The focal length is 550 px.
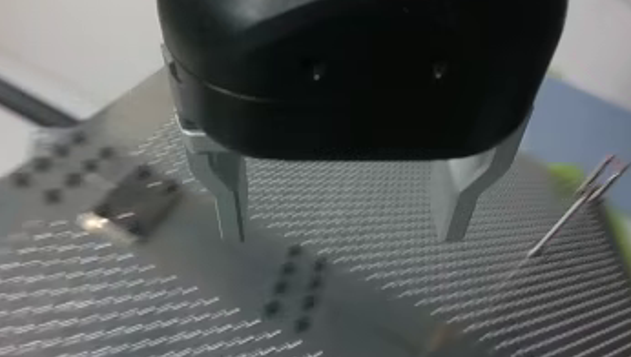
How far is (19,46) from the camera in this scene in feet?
5.847

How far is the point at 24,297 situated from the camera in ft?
1.235

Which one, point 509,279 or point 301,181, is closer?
point 301,181

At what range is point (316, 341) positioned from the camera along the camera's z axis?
471mm

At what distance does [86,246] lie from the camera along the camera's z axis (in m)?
0.438

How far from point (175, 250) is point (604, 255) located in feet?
2.471

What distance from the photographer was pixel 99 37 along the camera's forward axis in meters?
1.717

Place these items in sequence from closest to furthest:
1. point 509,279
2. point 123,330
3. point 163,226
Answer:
point 123,330 → point 163,226 → point 509,279

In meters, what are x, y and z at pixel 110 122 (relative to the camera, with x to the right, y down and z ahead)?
(-0.218, -0.059, 0.587)

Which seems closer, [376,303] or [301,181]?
[376,303]

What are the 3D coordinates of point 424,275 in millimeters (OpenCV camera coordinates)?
(124, 111, 631)

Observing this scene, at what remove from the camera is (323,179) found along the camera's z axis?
27.62 inches

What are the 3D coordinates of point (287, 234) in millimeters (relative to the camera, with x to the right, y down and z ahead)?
(-30, 58, 575)

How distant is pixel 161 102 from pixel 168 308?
317 mm

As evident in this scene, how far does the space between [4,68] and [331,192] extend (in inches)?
59.20

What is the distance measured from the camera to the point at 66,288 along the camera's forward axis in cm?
39.7

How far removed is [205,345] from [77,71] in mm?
1599

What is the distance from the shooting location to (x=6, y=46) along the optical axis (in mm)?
1791

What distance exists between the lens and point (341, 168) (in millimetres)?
748

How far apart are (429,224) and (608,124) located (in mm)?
962

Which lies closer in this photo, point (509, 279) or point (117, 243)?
point (117, 243)

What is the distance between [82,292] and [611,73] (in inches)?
66.57

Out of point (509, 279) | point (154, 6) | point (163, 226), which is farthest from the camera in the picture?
point (154, 6)
